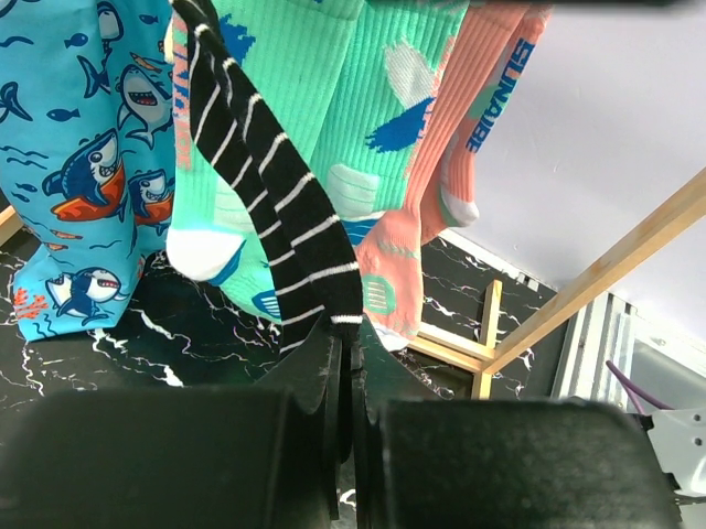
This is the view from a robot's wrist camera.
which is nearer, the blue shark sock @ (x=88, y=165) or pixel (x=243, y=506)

Pixel (x=243, y=506).

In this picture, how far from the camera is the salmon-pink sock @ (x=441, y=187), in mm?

367 millimeters.

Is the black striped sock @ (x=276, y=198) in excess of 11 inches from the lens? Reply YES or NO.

NO.

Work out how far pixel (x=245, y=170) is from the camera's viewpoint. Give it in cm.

14.7 centimeters.

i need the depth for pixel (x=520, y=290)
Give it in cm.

63.7 centimeters.

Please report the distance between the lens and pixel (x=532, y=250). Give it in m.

0.689 meters.

